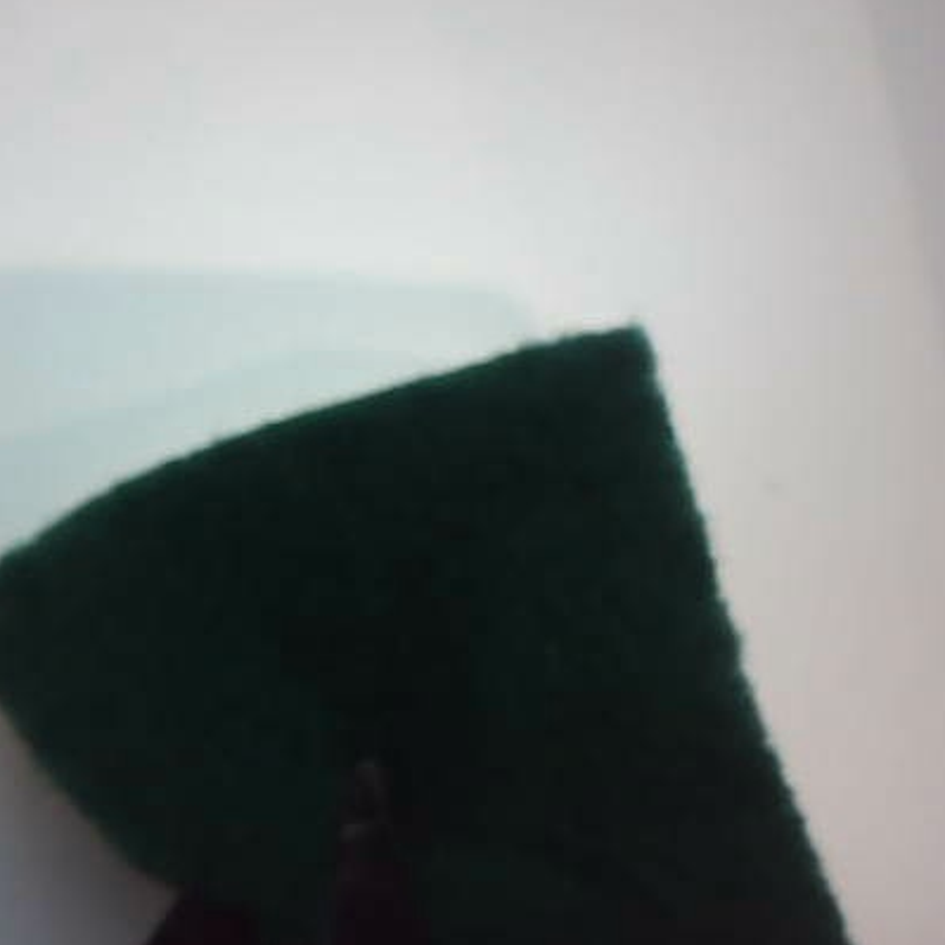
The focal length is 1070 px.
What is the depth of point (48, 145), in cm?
12.4
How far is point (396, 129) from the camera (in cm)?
13.9
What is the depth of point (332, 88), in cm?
13.7
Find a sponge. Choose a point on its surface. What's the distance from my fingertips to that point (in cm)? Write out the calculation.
Where the fingertips would meet: pixel (308, 822), depth: about 9.5 cm
Sponge: pixel (444, 579), depth: about 9.1 cm
Forward = object depth - fingertip depth = 9.1 - 9.5 = -0.4 cm
Right of the fingertips: about 1.2 cm
Down from the fingertips: about -2.2 cm
Total distance = sqrt(forward^2 + right^2 + down^2) = sqrt((-0.4)^2 + 1.2^2 + (-2.2)^2) = 2.5 cm
